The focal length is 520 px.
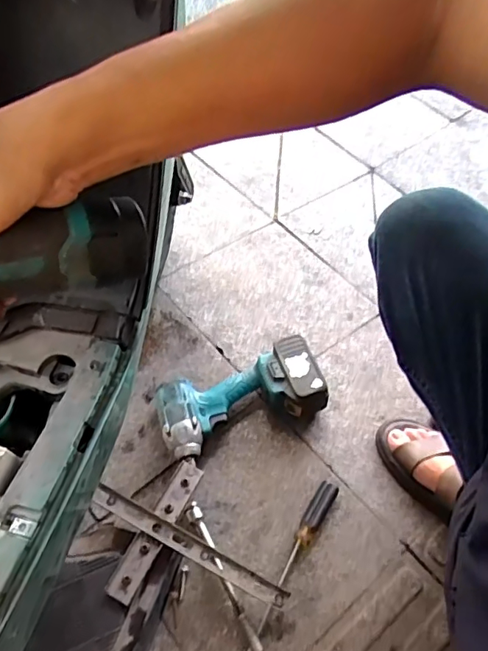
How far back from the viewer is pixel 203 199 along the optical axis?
3.579ft

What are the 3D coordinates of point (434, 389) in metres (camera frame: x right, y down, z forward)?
(0.193, 0.064, 0.523)

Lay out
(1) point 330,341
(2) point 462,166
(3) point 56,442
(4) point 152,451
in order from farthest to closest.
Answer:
1. (2) point 462,166
2. (1) point 330,341
3. (4) point 152,451
4. (3) point 56,442

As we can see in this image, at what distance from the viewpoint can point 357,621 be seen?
0.646 metres

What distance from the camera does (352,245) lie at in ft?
3.474

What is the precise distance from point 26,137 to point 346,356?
2.326 ft

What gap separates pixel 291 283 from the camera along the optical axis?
38.25 inches

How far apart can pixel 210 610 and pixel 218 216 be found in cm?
71.3

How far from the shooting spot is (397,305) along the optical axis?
1.663 ft

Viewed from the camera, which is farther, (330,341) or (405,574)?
(330,341)

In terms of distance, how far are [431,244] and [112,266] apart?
0.311 m

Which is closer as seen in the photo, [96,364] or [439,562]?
[96,364]

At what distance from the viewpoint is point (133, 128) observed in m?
0.282

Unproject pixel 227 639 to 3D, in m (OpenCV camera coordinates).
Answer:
(-0.021, 0.397, 0.651)

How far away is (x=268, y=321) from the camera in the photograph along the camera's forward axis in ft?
3.022

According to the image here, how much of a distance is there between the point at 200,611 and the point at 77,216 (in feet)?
1.842

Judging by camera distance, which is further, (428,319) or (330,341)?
(330,341)

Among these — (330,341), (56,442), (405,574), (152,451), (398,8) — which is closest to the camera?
(398,8)

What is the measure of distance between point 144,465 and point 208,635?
0.786 feet

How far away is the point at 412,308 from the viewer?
49.7 cm

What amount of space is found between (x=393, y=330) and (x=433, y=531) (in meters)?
0.348

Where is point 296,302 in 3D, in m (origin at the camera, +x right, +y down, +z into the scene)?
(0.097, -0.042, 0.952)

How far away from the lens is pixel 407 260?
49.5 cm
